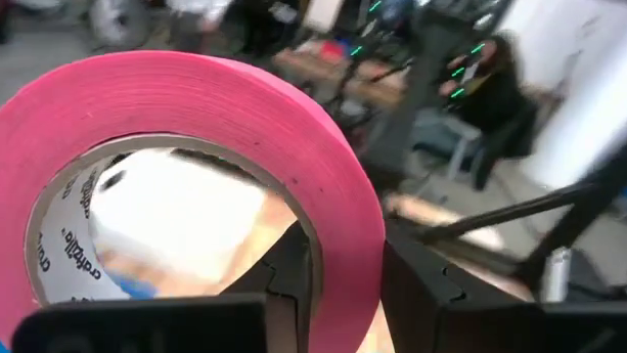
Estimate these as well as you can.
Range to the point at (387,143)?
1.9 ft

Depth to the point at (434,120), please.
7.0 ft

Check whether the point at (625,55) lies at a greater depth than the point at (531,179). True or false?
false

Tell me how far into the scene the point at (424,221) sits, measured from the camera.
2.3 ft

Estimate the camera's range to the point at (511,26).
13.3 ft

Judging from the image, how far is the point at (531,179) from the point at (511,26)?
6.3 ft

